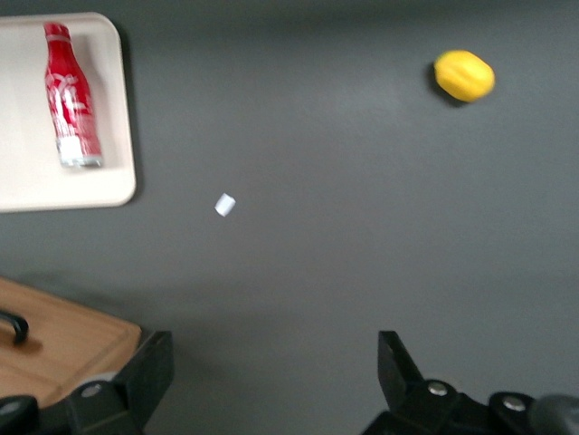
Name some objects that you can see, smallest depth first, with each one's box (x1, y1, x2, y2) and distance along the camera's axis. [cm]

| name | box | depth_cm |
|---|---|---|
| yellow lemon | [434, 50, 495, 102] | 46.7 |
| red bottle | [44, 23, 102, 167] | 47.0 |
| white tray | [0, 13, 136, 212] | 52.2 |
| small white block | [214, 193, 236, 217] | 52.7 |

